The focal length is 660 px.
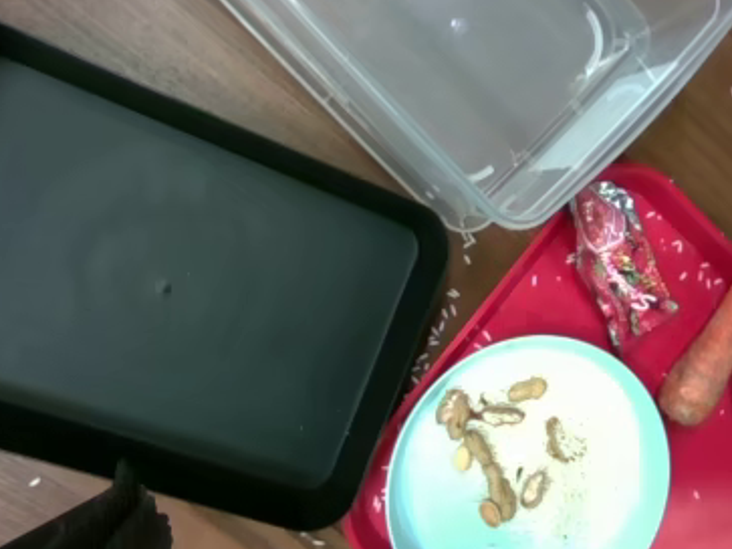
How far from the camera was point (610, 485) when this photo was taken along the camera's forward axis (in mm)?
401

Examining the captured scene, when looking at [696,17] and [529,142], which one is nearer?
[696,17]

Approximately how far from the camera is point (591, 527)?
0.402 metres

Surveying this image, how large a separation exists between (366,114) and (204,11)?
10.1 cm

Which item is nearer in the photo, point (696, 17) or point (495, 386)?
point (696, 17)

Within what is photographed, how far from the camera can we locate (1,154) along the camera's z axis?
0.368 metres

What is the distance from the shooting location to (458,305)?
39.7 cm

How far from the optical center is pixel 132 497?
95mm

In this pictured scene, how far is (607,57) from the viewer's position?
400mm

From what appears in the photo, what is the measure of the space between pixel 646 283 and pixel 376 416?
0.630ft

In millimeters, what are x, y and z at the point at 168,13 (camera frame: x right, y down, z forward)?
(-103, -140, 375)

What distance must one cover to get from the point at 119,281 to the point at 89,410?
0.070m

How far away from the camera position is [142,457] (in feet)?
1.229

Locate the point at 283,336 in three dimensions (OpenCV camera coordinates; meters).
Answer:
(-0.045, 0.035, 0.384)

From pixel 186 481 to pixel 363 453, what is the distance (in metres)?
0.095

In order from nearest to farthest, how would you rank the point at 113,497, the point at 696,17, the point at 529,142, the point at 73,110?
the point at 113,497
the point at 696,17
the point at 73,110
the point at 529,142

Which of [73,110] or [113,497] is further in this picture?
[73,110]

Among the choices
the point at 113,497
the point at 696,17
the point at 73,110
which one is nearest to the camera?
the point at 113,497

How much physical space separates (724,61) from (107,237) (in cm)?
40.1

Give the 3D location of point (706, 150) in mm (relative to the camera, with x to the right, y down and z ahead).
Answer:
(231, -85, 414)

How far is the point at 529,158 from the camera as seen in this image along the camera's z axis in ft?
1.292

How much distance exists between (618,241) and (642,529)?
0.187m

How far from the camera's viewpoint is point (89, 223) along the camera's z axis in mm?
373
